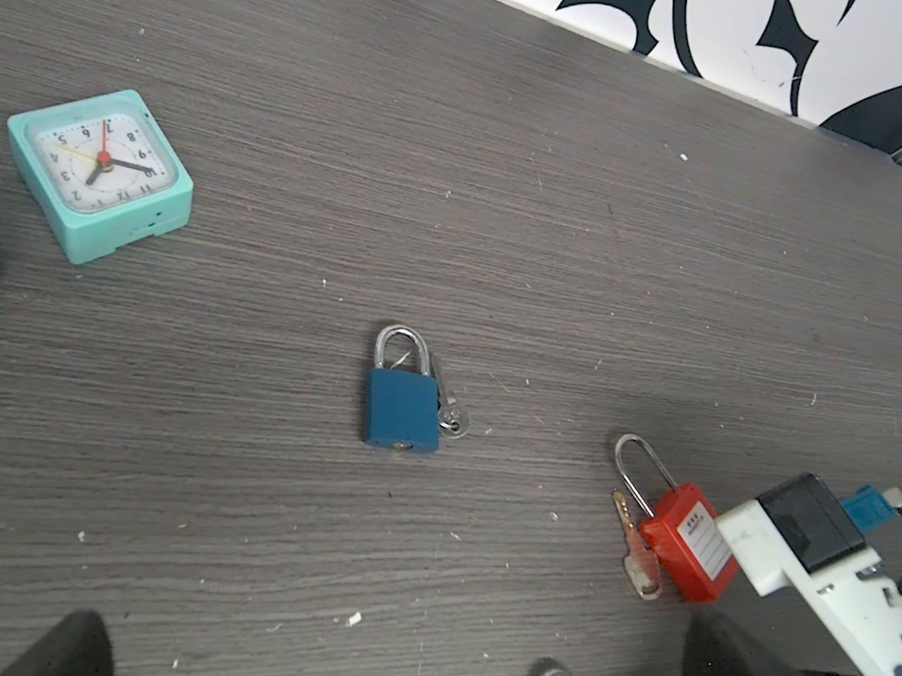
Suppose a tracker confused the two and placed the red padlock at column 681, row 530 at the blue padlock at column 400, row 391's location. In the image, is its error toward the right or left?
=> Left
The red padlock at column 681, row 530 would linger in the frame longest under a pan in which direction, left or right?
=> Right
